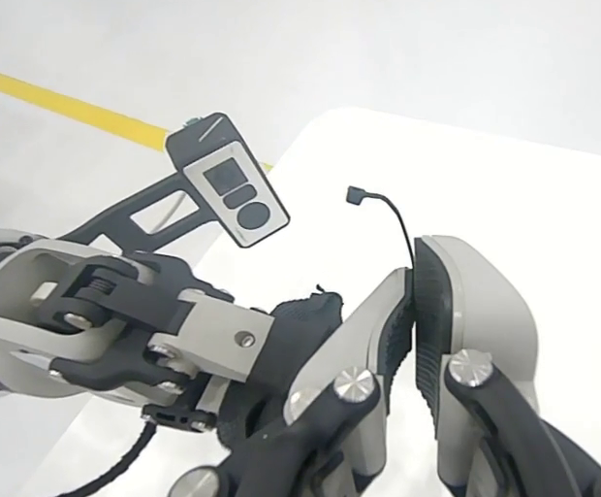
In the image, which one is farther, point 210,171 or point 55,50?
point 55,50

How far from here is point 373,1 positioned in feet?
6.290

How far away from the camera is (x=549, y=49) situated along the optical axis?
134.6 centimetres

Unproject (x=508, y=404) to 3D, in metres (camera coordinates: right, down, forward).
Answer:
(0.039, 0.029, 0.073)

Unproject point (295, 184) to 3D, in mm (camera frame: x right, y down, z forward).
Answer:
(1, -68, 491)

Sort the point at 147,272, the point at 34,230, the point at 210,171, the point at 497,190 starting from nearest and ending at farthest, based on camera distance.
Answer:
the point at 147,272
the point at 210,171
the point at 497,190
the point at 34,230

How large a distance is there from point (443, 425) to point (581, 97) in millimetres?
1486

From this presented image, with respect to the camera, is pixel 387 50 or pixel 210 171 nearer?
pixel 210 171

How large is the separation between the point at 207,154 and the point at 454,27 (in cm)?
173.5

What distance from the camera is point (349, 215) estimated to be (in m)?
0.437

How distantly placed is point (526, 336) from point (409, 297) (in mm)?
32

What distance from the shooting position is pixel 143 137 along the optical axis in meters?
1.986

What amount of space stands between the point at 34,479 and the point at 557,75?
1.562m

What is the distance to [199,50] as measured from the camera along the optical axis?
87.71 inches

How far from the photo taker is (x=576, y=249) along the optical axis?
12.37 inches

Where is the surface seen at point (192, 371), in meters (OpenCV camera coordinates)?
(-0.031, 0.039, 0.146)

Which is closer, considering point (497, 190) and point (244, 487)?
point (244, 487)

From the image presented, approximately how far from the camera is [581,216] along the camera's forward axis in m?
0.328

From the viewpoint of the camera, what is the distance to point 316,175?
1.603 ft

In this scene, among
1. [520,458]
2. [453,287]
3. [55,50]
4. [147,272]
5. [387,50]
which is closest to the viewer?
[520,458]

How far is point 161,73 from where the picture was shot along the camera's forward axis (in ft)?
7.299

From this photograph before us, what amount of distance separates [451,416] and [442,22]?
6.252 ft

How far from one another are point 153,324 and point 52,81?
2.769 metres
